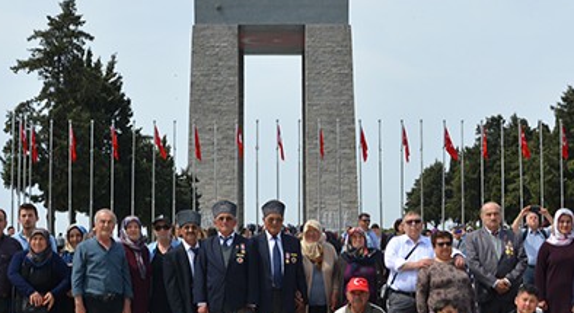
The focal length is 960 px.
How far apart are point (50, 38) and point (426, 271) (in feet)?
113

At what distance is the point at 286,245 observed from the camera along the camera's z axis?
314 inches

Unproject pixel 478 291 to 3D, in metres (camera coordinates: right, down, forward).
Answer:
(1.66, 1.18, 8.30)

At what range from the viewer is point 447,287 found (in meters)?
7.47

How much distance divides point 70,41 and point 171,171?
818 centimetres

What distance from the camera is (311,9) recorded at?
4509 centimetres

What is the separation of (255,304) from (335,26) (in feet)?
126

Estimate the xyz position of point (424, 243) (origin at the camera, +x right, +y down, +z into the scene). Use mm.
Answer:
(1171, 744, 8143)

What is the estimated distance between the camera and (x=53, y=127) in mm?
38908

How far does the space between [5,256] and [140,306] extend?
121 centimetres

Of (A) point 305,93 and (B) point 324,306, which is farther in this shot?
(A) point 305,93

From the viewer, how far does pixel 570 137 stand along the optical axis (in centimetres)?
5046

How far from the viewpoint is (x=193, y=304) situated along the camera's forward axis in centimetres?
809

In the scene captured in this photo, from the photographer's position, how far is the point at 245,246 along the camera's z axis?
786cm

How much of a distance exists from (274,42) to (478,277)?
41.3 meters

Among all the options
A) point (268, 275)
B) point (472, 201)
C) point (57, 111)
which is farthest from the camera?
point (472, 201)

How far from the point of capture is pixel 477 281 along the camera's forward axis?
325 inches

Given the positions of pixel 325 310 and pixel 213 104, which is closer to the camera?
pixel 325 310

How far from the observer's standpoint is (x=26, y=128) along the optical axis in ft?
126

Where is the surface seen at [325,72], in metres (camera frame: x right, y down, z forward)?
(1.81, -3.96, 45.00)

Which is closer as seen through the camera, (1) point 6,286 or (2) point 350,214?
(1) point 6,286

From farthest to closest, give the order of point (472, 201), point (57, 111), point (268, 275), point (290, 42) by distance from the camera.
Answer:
1. point (472, 201)
2. point (290, 42)
3. point (57, 111)
4. point (268, 275)

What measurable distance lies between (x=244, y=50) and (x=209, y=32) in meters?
4.03
